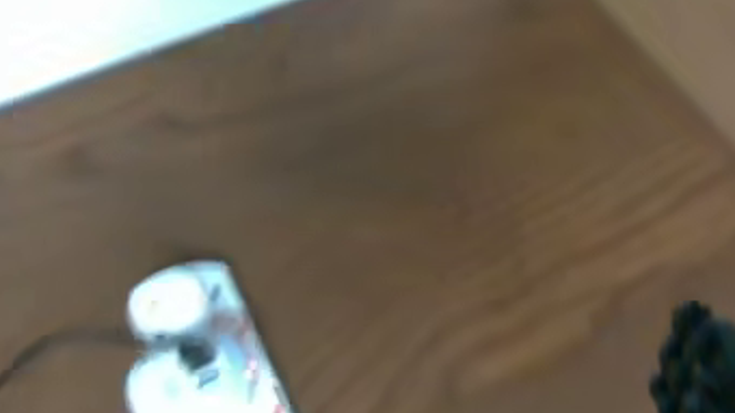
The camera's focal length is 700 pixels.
Input: So how far away from us is point column 113, row 401 in this picture?
Options: 44.7 cm | 137.7 cm | 241.7 cm | 78.4 cm
Output: 44.7 cm
Input: So how far away from us is point column 215, row 5 in this picture?
Options: 15.1 cm | 57.1 cm | 7.7 cm | 29.3 cm
Output: 57.1 cm
Input: So how far away from us is point column 368, row 249 in this picture?
Options: 24.6 cm | 50.6 cm | 104.3 cm
Output: 50.6 cm
Input: So how far away from us is point column 554, row 342 in this picture?
Options: 28.9 cm | 48.3 cm
Output: 48.3 cm
Input: So how far away from us is point column 431, row 154 in this picture?
Options: 17.9 cm | 31.2 cm | 54.5 cm
Output: 54.5 cm
Input: So how far away from us is point column 580, row 238 in this picture?
Options: 26.8 cm | 52.0 cm
Output: 52.0 cm
